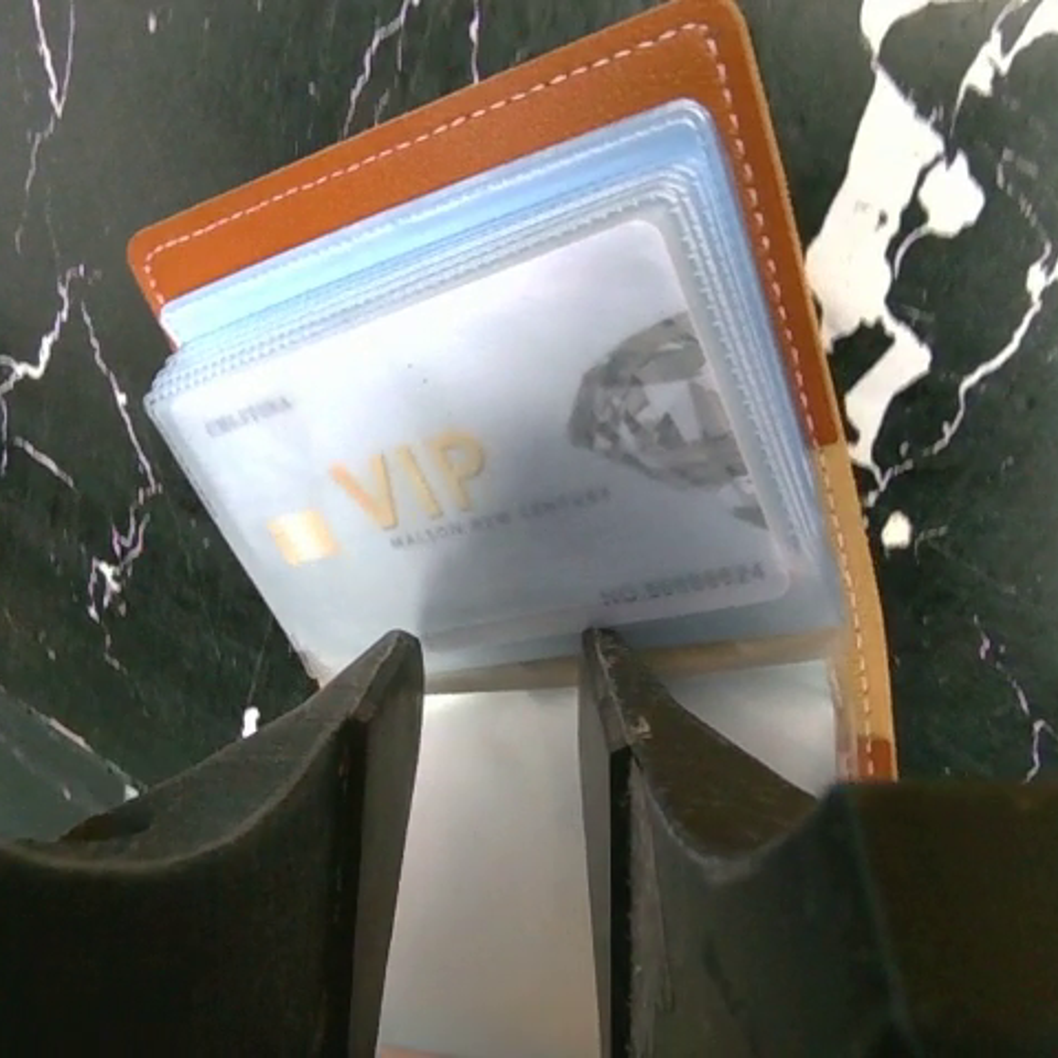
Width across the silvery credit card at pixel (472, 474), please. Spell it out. Two inches.
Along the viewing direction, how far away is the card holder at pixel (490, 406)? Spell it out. Five inches.
